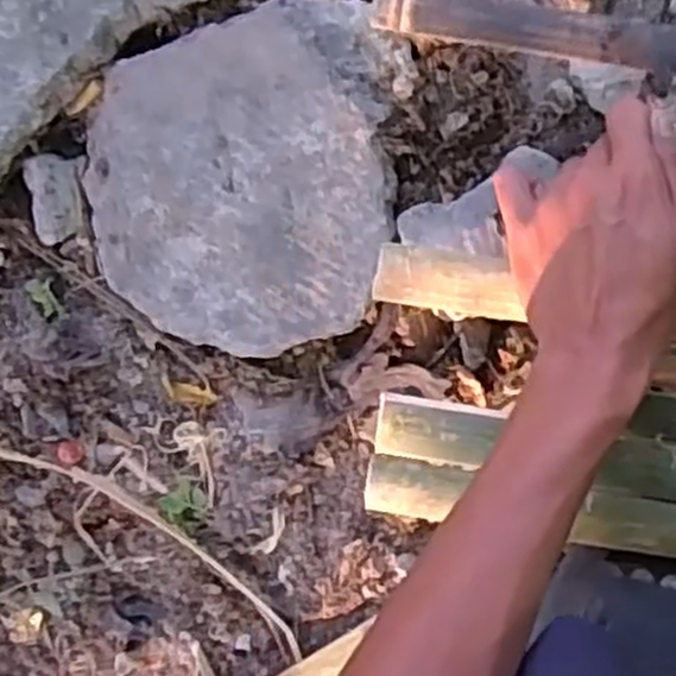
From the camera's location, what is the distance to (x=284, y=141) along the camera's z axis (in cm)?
54.4

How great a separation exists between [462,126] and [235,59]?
142mm

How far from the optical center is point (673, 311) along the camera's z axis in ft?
1.49

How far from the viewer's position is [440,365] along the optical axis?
566 mm

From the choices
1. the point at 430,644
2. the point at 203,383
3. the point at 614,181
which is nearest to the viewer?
the point at 430,644

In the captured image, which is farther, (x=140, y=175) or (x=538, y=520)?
(x=140, y=175)

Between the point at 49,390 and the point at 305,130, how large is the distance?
0.24m

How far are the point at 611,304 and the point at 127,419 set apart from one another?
328 millimetres

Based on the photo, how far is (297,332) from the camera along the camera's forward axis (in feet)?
1.84

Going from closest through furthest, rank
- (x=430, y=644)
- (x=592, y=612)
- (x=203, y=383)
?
(x=430, y=644) < (x=592, y=612) < (x=203, y=383)

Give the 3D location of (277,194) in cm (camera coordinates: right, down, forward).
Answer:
(-3.6, -8.6, 54.9)

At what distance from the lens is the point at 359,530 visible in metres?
0.60

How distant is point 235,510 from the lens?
602 mm

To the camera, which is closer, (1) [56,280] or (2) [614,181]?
(2) [614,181]

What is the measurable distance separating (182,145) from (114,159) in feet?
0.15

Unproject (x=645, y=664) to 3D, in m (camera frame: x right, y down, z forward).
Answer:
(0.176, 0.187, 0.522)

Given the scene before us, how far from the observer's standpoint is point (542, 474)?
1.393ft

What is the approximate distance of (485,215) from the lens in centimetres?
52.4

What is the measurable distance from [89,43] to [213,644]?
40.6 cm

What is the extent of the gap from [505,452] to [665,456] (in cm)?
12.0

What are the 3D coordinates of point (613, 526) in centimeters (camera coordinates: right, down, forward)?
(15.6, 10.7, 51.7)

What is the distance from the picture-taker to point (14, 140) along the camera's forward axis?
0.56 m

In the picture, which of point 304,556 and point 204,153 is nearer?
point 204,153
